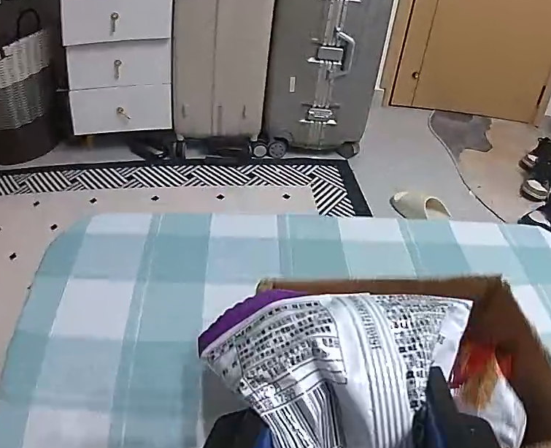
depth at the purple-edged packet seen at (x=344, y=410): 10.5 cm
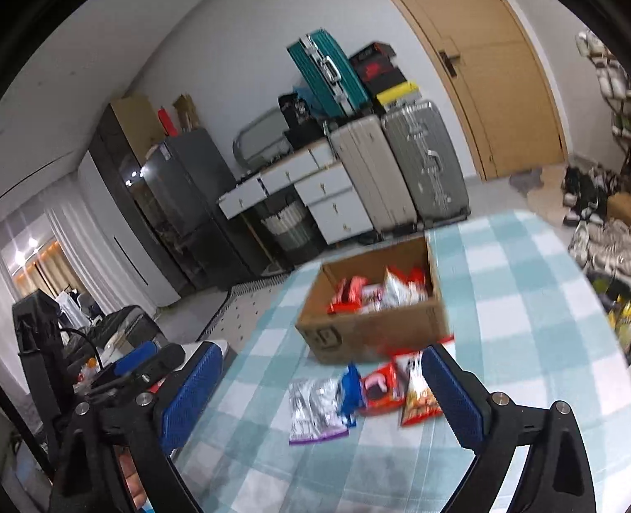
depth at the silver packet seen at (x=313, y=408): 31.5 cm
